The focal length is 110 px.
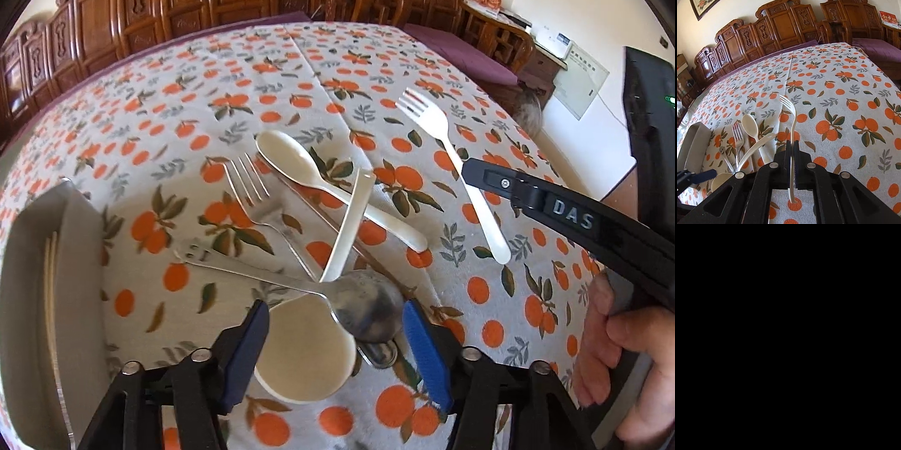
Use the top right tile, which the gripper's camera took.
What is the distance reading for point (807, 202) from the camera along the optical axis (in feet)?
0.353

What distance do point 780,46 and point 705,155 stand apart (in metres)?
1.210

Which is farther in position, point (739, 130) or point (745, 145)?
point (739, 130)

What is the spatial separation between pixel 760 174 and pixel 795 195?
0.094 m

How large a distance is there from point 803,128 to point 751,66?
0.581 m

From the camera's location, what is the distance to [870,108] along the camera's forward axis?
166 mm

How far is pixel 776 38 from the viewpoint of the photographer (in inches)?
40.09

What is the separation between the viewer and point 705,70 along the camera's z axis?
4.532ft

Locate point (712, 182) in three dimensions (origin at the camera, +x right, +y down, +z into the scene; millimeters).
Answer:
(-183, 160, 168)

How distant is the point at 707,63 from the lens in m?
1.299

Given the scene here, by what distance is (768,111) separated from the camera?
257 millimetres

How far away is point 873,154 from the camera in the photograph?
11.6 cm

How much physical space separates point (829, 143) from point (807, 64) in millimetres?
299

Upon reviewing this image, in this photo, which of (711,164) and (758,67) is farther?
(758,67)

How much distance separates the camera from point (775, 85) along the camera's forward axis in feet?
1.080

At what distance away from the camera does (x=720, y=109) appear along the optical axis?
0.375 metres

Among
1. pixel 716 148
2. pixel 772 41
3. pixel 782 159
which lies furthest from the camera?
pixel 772 41

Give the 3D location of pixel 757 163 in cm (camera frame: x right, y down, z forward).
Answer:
(-5.7, 9.0, 17.4)

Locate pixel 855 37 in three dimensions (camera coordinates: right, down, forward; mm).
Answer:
(719, -829, 818)

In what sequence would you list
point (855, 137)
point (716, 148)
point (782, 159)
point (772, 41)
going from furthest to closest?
point (772, 41)
point (716, 148)
point (855, 137)
point (782, 159)

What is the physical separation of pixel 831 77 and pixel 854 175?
9.31 inches

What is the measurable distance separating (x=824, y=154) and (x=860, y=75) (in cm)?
23.1

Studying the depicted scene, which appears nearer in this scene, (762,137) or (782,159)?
(782,159)
